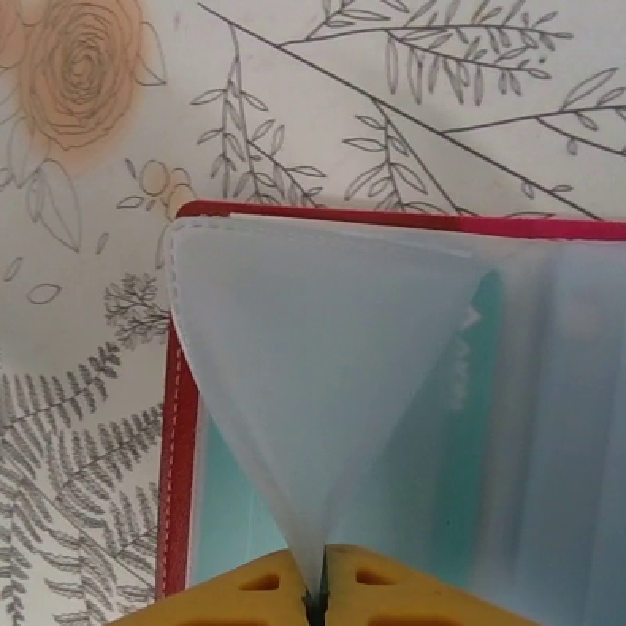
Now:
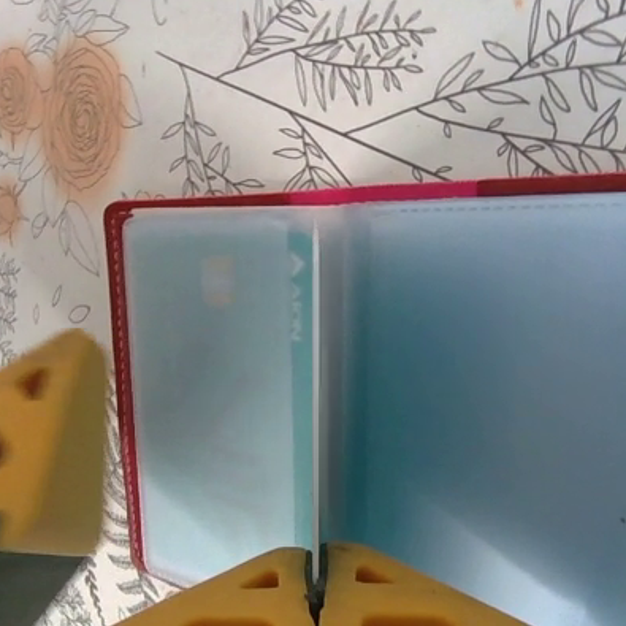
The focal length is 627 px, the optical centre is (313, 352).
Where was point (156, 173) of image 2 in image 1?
[178, 143]
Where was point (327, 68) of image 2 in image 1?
[428, 57]
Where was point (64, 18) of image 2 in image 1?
out of view
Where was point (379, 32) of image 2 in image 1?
[501, 27]
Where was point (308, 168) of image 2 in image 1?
[387, 164]
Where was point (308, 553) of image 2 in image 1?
on the gripper
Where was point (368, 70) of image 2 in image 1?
[481, 67]
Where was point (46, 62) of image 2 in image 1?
out of view
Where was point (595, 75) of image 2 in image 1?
out of view
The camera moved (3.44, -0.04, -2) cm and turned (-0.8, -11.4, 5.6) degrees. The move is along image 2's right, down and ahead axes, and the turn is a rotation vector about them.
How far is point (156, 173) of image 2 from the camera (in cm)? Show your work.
In image 1: (178, 143)
Lens distortion: small
With the camera's turn undone = (178, 143) rotated by (0.8, 11.4, -5.6) degrees = (285, 147)
Shift in x = 285 - 156 = 129 px
Pixels from centre = 285 - 313 = -28 px
Depth = (focal length × move right - pixels from centre × move ahead) / shift = (627 × 3.44 - (-28) × (-2)) / 129 = (2156.88 - 56) / 129 = 2100.88 / 129 = 16.3 cm
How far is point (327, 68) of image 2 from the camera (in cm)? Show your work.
In image 1: (428, 57)
Lens distortion: small
With the camera's turn undone = (428, 57) rotated by (0.8, 11.4, -5.6) degrees = (532, 13)
Shift in x = 532 - 327 = 205 px
Pixels from centre = 532 - 313 = 219 px
Depth = (focal length × move right - pixels from centre × move ahead) / shift = (627 × 3.44 - 219 × (-2)) / 205 = (2156.88 - (-438)) / 205 = 2594.88 / 205 = 12.7 cm
